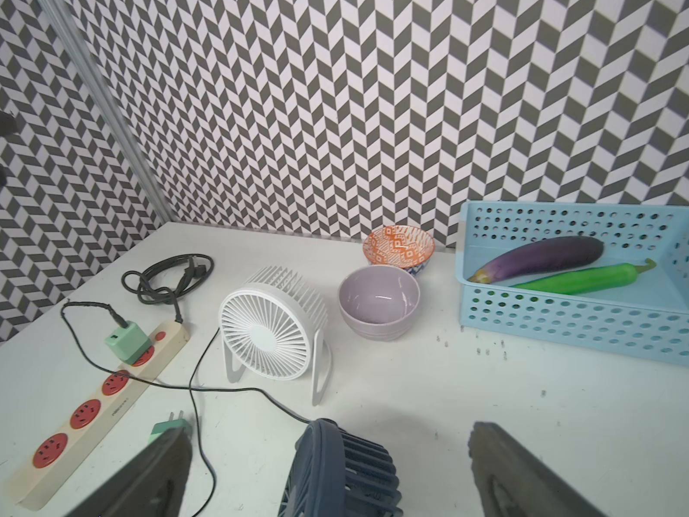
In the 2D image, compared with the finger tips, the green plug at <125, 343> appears higher.
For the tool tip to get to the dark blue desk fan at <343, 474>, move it 2.0 centimeters to the right, 10.7 centimeters down and 5.0 centimeters forward.
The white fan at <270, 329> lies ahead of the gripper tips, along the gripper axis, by 20.6 centimeters.
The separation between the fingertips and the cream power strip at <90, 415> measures 41.8 centimeters.
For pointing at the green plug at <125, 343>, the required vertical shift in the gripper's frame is down.
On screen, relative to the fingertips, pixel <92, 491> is lower.
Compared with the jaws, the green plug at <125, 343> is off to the left.
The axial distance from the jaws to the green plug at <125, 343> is 25.9 centimeters.
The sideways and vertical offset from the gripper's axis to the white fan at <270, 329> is 4.6 centimeters to the left and 12.0 centimeters down.
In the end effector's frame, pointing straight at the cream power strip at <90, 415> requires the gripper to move down.
